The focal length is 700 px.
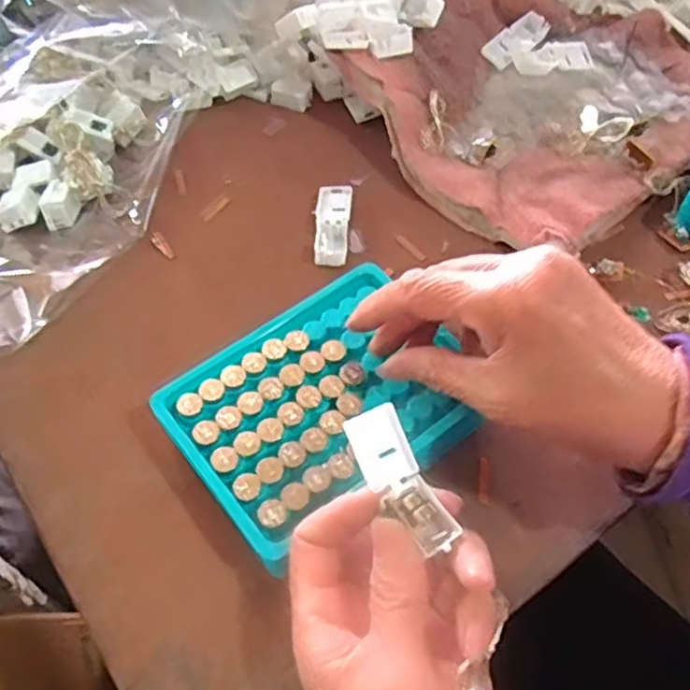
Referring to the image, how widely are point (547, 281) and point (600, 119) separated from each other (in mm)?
239

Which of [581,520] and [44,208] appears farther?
[44,208]

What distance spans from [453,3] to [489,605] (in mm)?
392

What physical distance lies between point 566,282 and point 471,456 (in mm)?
107

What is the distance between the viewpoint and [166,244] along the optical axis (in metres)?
0.40

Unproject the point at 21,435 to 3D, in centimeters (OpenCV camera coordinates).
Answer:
(-15.3, 4.3, 32.9)

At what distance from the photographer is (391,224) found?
413 millimetres

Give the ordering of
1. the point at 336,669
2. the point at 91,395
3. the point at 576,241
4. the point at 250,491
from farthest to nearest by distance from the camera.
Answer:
the point at 576,241 > the point at 91,395 > the point at 250,491 > the point at 336,669

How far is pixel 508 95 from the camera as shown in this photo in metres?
0.45

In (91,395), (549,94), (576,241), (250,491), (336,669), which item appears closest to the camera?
(336,669)

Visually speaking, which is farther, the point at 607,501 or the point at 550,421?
the point at 607,501

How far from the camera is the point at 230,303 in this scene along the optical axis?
1.239 ft

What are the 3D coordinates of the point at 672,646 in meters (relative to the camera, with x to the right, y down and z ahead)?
(0.219, 0.202, 0.466)

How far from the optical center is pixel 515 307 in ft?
0.82

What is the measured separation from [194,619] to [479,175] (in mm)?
286

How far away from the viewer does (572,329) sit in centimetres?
25.3

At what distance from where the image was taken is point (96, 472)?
0.32 meters

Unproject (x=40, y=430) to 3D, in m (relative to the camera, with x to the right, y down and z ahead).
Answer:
(-0.145, 0.041, 0.330)

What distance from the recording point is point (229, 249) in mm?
400

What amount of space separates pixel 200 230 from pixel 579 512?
257mm

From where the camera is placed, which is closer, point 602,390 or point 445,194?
point 602,390

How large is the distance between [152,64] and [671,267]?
36.5 centimetres

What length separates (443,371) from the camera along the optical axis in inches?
11.21
